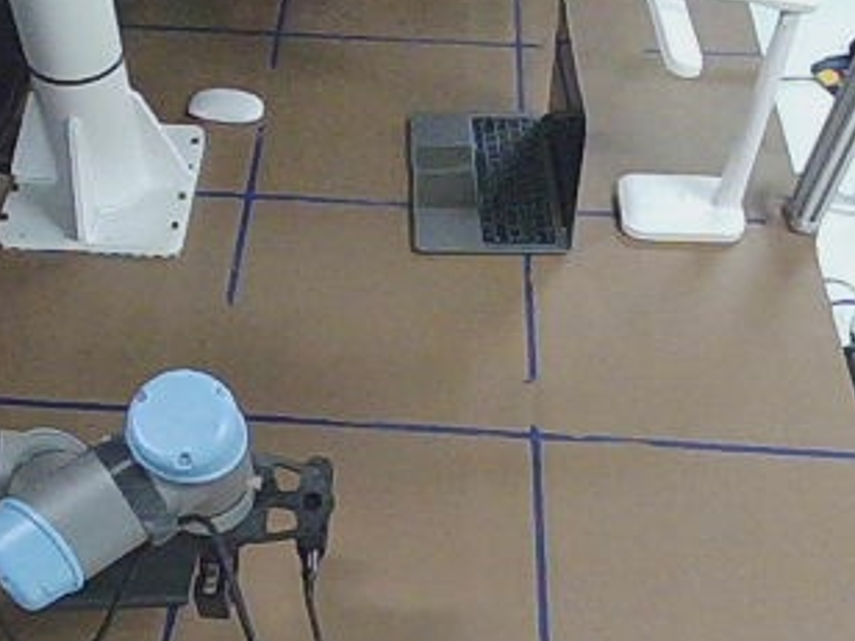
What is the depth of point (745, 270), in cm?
139.9
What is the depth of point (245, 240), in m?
1.429
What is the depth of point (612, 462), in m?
1.220
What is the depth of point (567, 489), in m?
1.193
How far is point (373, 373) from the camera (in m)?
1.294
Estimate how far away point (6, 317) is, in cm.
134.8
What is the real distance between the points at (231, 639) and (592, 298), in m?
0.671
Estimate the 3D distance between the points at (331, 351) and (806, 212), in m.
0.695
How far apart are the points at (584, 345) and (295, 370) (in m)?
0.373
